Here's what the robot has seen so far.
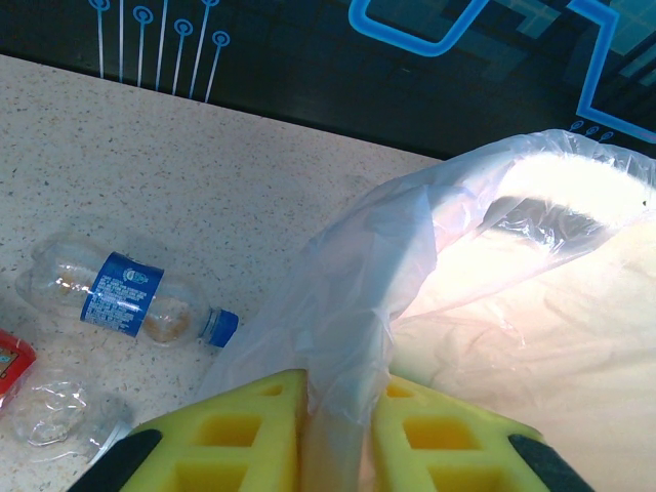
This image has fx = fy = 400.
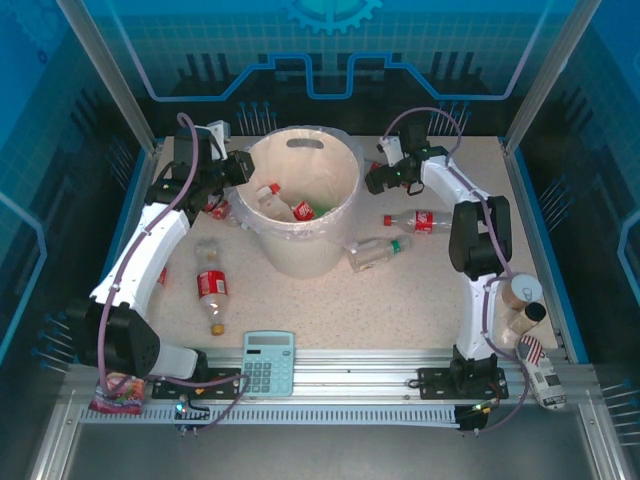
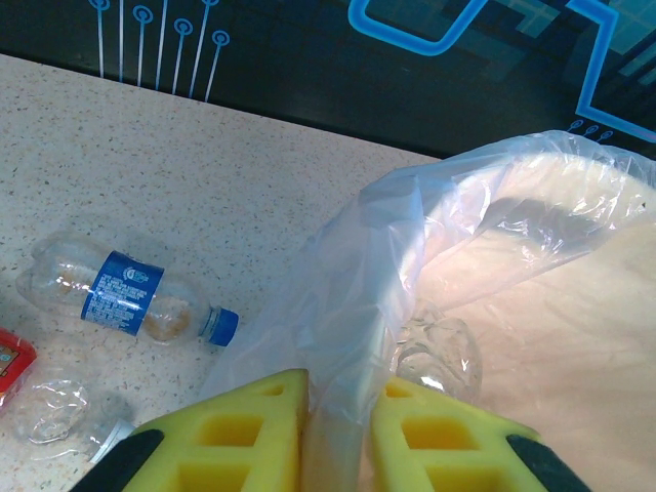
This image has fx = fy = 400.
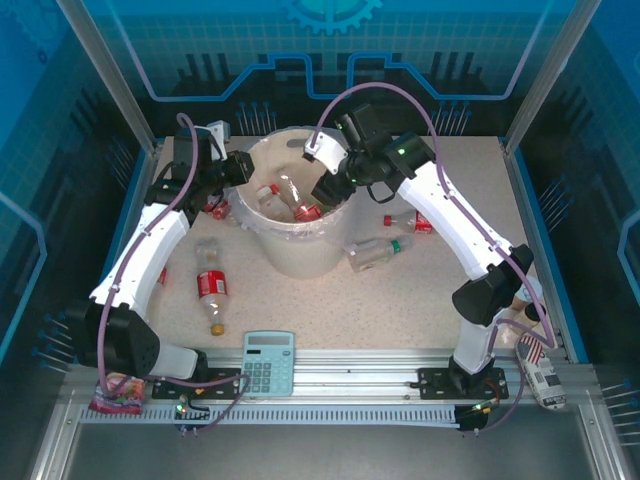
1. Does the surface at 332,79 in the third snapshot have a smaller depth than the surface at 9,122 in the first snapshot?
No
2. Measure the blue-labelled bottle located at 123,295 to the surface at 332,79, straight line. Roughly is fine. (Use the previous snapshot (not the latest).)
331 mm
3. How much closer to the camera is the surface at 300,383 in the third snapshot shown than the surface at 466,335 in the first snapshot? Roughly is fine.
180 mm
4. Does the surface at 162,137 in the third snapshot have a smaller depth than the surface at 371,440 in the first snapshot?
No
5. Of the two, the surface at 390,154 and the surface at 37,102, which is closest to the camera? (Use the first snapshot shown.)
The surface at 37,102
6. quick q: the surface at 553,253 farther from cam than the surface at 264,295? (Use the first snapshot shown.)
No
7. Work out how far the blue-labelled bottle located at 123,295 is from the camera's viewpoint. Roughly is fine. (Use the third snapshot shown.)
291 mm
